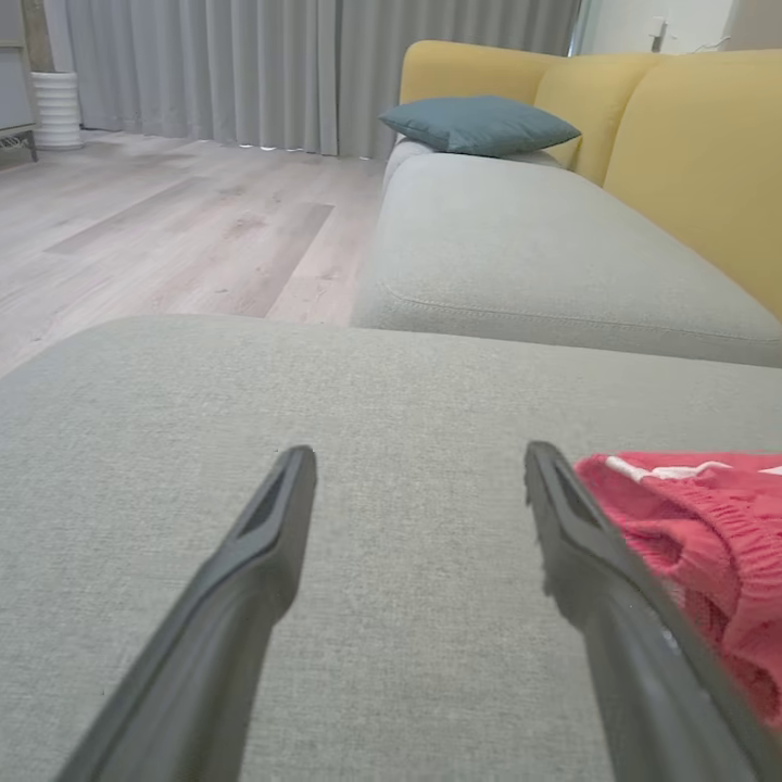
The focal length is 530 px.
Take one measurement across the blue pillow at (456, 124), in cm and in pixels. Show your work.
Actual size ≈ 65.8 cm
Edges: (379, 117), (579, 136)
Apparent size = √((579 - 379)² + (136 - 117)²) = 201 px
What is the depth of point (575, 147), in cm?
173.8
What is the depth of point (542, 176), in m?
1.296
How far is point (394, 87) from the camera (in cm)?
329.5
